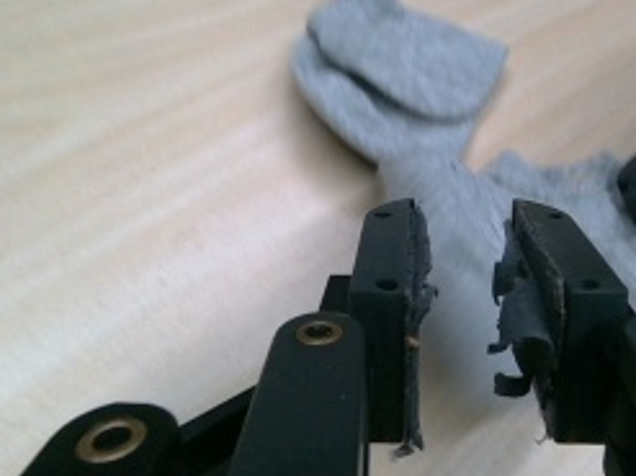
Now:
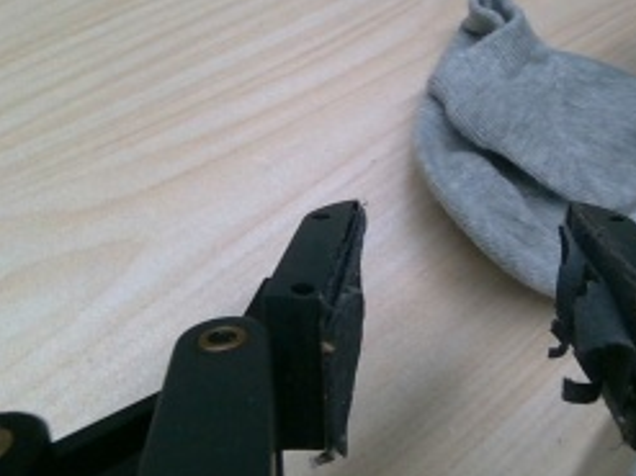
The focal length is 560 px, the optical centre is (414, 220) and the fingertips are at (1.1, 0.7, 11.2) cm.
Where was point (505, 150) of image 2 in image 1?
[363, 73]
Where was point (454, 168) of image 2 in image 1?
[322, 83]
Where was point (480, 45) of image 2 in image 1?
out of view
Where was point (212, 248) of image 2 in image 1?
[123, 128]
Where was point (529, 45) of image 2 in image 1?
[389, 1]
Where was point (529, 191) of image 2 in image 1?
[377, 100]
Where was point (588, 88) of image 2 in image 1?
[434, 38]
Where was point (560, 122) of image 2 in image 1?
[408, 59]
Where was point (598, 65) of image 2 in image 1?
[444, 22]
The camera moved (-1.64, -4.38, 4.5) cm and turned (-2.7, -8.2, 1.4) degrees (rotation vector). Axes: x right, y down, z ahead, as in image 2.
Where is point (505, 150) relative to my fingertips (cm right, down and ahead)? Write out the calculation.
Same point in image 1: (363, 73)
Lens distortion: small
Corrected for the turn = (363, 73) rotated by (2.7, 8.2, -1.4) degrees = (439, 45)
Disparity in y = 45 - 150 = -105 px
Pixels from centre = 45 - 220 = -175 px
Depth = (focal length × move down - pixels from centre × move ahead) / disparity = (560 × (-4.38) - (-175) × 4.5) / (-105) = (-2452.8 - (-787.5)) / (-105) = -1665.3 / (-105) = 15.9 cm
Right of the camera = (x - centre x) × depth / focal length = (505 - 414) × 15.9 / 560 = 2.6 cm
Down from the camera = (y - centre y) × depth / focal length = (150 - 220) × 15.9 / 560 = -2.0 cm
From the fingertips = (right, down, depth) - fingertips = (2.6, -2.0, 15.9) - (1.1, 0.7, 11.2) = (1.5, -2.7, 4.7) cm
Between the fingers? no
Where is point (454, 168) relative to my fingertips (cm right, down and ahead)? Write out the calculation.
Same point in image 1: (322, 83)
Lens distortion: small
Corrected for the turn = (322, 83) rotated by (2.7, 8.2, -1.4) degrees = (399, 58)
Disparity in y = 58 - 168 = -110 px
Pixels from centre = 58 - 220 = -162 px
Depth = (focal length × move down - pixels from centre × move ahead) / disparity = (560 × (-4.38) - (-162) × 4.5) / (-110) = (-2452.8 - (-729)) / (-110) = -1723.8 / (-110) = 15.7 cm
Right of the camera = (x - centre x) × depth / focal length = (454 - 414) × 15.7 / 560 = 1.1 cm
Down from the camera = (y - centre y) × depth / focal length = (168 - 220) × 15.7 / 560 = -1.5 cm
From the fingertips = (right, down, depth) - fingertips = (1.1, -1.5, 15.7) - (1.1, 0.7, 11.2) = (0.0, -2.2, 4.5) cm
Between the fingers? no
